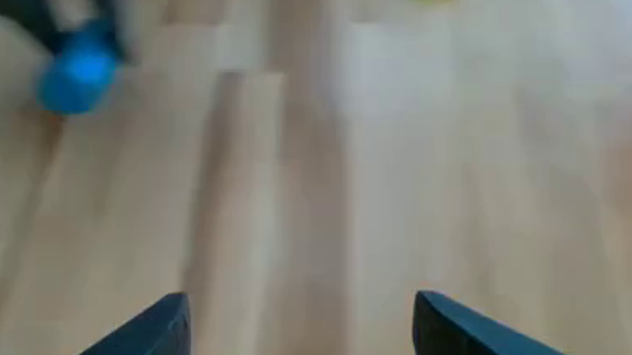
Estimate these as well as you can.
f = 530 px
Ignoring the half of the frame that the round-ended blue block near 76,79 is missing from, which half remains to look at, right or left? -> left
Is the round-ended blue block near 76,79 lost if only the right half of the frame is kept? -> yes
